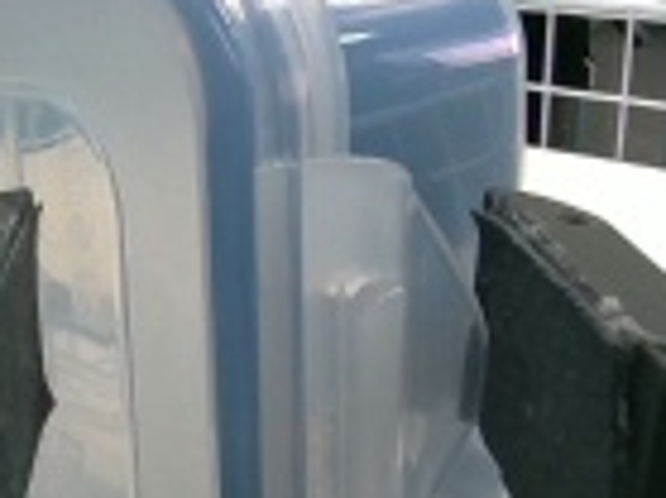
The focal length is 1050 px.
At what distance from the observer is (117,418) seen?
102mm

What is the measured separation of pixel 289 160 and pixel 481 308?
0.033 metres

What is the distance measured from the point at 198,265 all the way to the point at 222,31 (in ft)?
0.065

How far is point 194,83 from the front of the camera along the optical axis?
0.277ft

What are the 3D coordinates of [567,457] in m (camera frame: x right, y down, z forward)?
(0.019, 0.017, 0.087)

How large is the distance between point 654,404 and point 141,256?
44mm

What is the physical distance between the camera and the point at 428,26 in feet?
0.339

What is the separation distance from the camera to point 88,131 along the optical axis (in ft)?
0.315

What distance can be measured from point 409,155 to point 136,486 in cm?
4.2

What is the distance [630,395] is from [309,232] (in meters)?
0.028

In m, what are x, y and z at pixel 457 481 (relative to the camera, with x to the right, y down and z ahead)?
(0.014, 0.027, 0.122)

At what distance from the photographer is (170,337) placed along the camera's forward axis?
0.304ft

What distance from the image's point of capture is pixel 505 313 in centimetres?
10.1

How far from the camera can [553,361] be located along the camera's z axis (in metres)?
0.090

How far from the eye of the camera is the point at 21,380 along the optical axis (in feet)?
0.286

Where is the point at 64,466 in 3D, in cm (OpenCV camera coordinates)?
(-3.1, 2.5, 11.5)

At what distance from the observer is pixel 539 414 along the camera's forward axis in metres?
0.093
